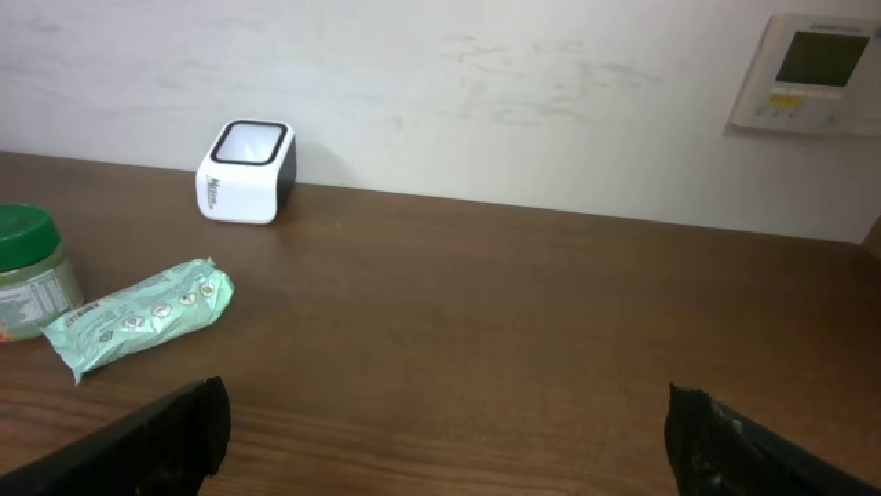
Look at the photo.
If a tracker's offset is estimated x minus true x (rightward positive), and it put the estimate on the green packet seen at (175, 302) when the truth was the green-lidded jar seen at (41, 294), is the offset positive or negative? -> positive
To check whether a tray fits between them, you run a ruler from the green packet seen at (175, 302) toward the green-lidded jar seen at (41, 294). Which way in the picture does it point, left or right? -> left
